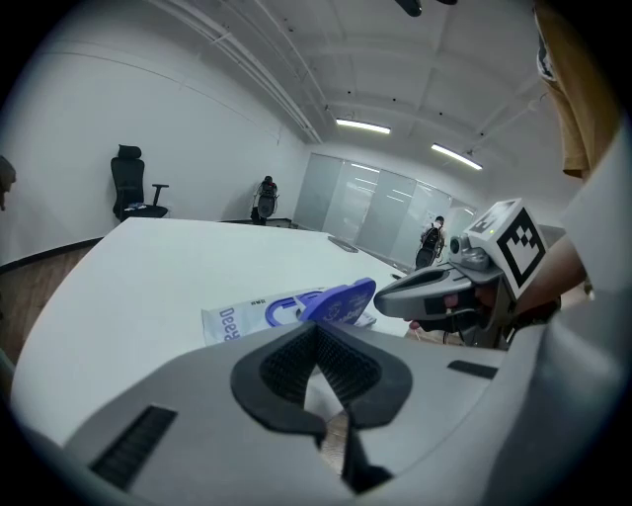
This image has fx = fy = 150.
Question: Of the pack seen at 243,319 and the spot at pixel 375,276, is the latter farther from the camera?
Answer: yes

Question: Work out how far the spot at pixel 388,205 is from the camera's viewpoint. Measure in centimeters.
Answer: approx. 379 centimeters

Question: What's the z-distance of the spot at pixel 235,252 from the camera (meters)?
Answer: approx. 0.32 meters

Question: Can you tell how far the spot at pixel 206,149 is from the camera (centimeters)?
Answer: approx. 175 centimeters

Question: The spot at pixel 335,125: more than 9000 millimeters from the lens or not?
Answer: no

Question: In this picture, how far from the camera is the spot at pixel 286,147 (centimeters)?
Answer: approx. 341 centimeters

